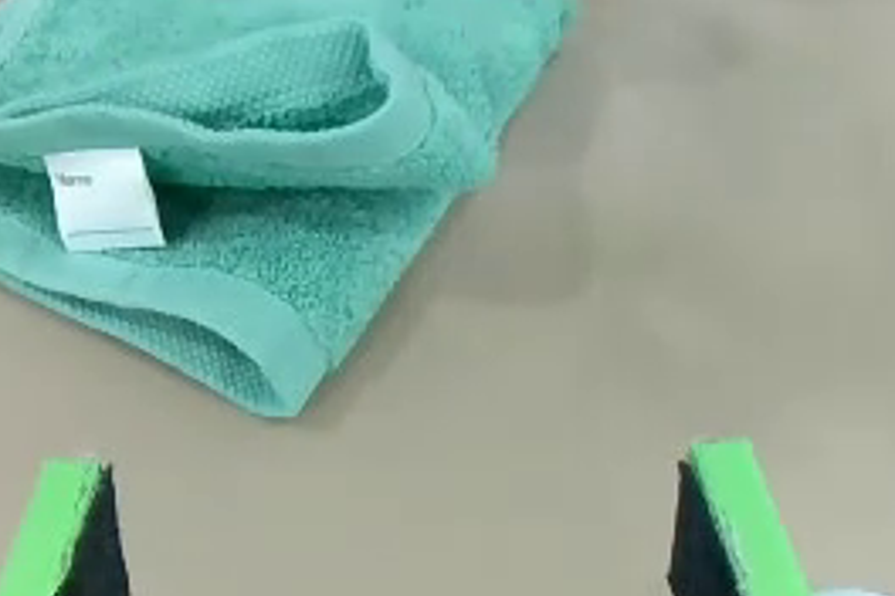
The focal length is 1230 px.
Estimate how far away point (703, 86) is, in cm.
41.2
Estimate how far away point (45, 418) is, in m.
0.321
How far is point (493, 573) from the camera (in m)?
0.302
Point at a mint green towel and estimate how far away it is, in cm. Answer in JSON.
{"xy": [313, 76], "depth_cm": 37.8}
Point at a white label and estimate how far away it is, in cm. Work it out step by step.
Location: (103, 187)
Opposite edges: (93, 149), (114, 248)
Apparent size = √((114 − 93)² + (248 − 149)²) = 101 px
Physical size ≈ 3.0 cm
Depth = focal length × physical size ÷ apparent size = 1230 × 3.0 ÷ 101 = 36.5 cm
